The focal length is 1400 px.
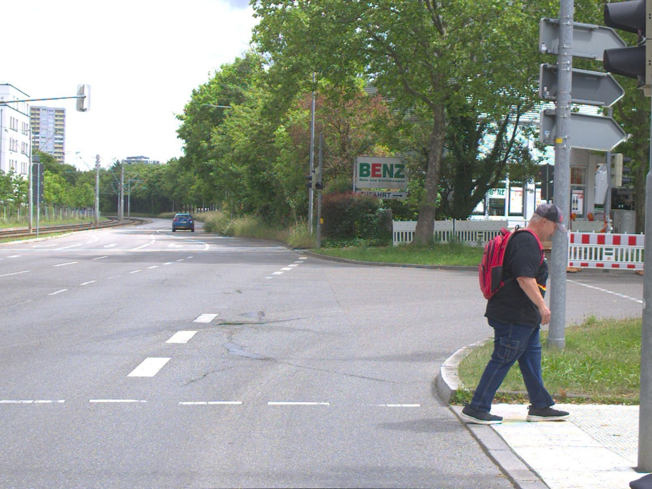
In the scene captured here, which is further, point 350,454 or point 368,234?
point 368,234

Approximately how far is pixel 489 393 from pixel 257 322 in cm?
915

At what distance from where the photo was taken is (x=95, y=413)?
34.7ft

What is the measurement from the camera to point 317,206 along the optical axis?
204ft

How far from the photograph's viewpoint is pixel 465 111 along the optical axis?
49.9 meters

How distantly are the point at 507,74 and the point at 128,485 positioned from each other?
34842 millimetres

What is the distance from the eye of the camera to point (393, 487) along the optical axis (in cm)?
796

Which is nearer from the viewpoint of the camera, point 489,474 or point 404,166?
point 489,474

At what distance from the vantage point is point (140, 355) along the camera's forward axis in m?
14.5

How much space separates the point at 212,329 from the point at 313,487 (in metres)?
9.60

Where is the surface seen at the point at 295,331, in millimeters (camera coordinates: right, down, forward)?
(-380, 1081, 17401)

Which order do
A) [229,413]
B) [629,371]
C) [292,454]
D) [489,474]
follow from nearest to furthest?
[489,474], [292,454], [229,413], [629,371]

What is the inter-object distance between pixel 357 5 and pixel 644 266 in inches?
501

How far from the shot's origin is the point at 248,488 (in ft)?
25.8

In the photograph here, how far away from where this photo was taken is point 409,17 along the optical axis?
42379mm

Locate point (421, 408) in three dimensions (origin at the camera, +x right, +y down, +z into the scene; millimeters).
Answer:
(761, 1292, 11105)

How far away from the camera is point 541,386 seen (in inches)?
391

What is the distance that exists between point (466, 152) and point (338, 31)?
1317 centimetres

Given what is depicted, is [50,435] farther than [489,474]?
Yes

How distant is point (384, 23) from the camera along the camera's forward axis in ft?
141

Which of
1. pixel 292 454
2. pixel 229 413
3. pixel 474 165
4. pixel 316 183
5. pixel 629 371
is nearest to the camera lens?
pixel 292 454

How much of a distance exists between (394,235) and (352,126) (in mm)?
8387

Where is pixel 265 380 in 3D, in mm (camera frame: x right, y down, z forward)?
(-550, 1229, 12656)
